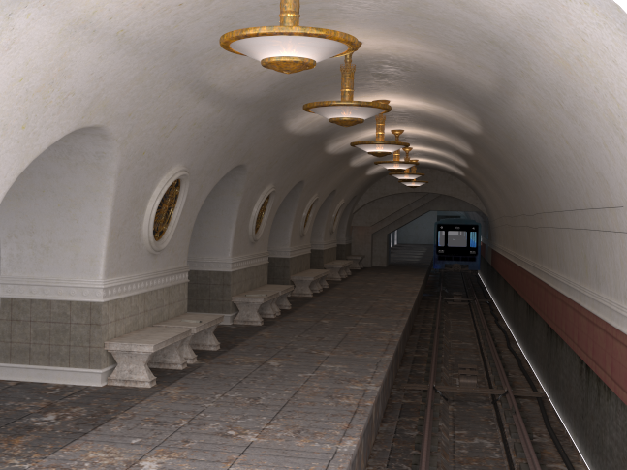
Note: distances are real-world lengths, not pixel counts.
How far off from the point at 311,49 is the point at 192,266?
10.3 metres

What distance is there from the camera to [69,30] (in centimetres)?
642

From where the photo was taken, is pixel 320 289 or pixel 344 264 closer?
pixel 320 289

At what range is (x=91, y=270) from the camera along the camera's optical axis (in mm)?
9826

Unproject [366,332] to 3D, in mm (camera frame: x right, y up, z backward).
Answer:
(932, -1720, -15203)

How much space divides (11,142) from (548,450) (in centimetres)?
821

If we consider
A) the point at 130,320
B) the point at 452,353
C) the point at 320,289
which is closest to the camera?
the point at 130,320

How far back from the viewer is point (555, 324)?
13.8m

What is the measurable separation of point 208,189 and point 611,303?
6355 millimetres

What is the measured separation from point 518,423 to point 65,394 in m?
6.66

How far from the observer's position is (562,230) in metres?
12.5

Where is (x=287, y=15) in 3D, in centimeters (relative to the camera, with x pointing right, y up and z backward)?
(-19, 158, -615)

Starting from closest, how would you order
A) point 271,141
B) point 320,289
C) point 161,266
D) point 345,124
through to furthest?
1. point 345,124
2. point 161,266
3. point 271,141
4. point 320,289

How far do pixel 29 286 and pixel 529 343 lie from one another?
40.1 ft

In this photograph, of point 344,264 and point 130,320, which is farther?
point 344,264

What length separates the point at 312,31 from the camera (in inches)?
226

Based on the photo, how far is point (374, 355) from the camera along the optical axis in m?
12.8

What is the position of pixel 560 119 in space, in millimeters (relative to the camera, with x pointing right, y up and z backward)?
(2390, 1119, -8465)

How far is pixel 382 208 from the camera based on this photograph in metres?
34.8

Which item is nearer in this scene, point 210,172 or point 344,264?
point 210,172

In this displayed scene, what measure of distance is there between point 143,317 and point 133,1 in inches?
216

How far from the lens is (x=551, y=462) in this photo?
11.1 metres

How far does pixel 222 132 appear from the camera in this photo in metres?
11.9
